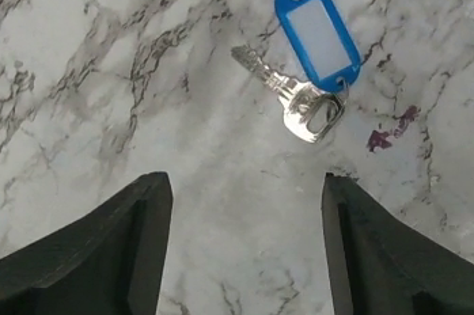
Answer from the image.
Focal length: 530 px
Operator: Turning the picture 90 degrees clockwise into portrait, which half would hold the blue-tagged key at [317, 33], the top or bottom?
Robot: Bottom
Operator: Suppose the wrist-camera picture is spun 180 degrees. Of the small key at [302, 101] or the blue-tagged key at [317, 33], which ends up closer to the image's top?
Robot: The small key
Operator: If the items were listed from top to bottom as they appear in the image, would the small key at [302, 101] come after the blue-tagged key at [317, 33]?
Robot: Yes
